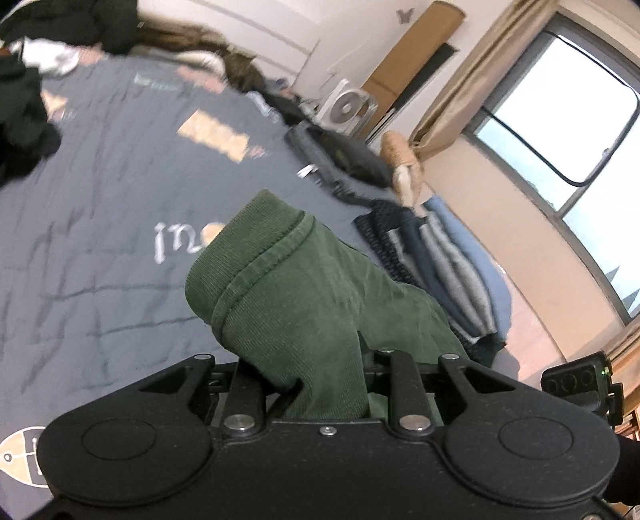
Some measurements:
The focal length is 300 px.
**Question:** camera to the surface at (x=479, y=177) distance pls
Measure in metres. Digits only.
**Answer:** 1.52

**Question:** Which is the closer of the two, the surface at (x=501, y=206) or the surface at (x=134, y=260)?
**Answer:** surface at (x=134, y=260)

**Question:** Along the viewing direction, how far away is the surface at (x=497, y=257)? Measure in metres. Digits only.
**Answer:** 1.47

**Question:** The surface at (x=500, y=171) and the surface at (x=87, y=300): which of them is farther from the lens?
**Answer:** surface at (x=500, y=171)

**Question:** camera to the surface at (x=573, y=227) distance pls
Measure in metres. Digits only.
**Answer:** 1.22

